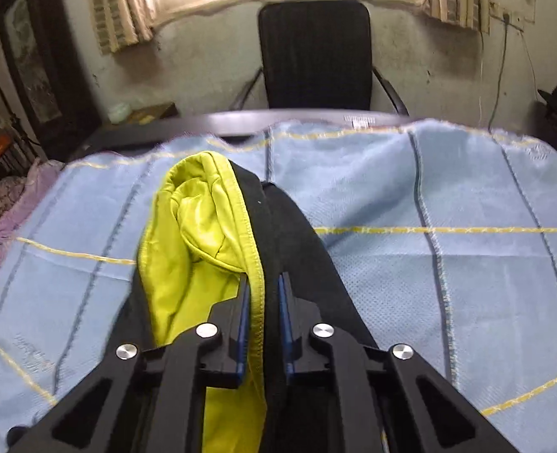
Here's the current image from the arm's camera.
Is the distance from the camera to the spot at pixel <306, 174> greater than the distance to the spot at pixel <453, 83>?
no
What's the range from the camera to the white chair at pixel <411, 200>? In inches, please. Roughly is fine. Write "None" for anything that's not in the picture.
None
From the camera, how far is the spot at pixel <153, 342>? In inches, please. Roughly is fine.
Approximately 5 in.
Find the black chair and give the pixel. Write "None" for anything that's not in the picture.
<314, 56>
